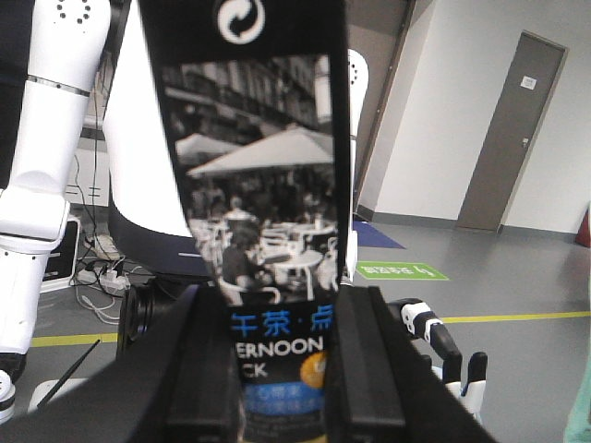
Give me the range from the camera to the black box seen at (269, 185). I need it in metres. Return JSON. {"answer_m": 0.077}
What's the depth to the surface at (144, 18) in metres? Return JSON. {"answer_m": 0.069}
What's nearer the camera in this picture, the surface at (201, 391) or the surface at (513, 339)? Return JSON. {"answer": "surface at (201, 391)"}
How far away from the viewer does the surface at (503, 333) sit in metres? Return JSON. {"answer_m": 2.588}
Give me the range from the camera to the surface at (31, 156). I need it in metres. Return JSON. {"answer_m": 0.622}
How far does the surface at (513, 353) lie from the point of view of this shot in metres? Return JSON. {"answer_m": 2.379}
Does the gap between the lens and the surface at (330, 269) exceed 0.06 meters? Return JSON. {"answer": true}
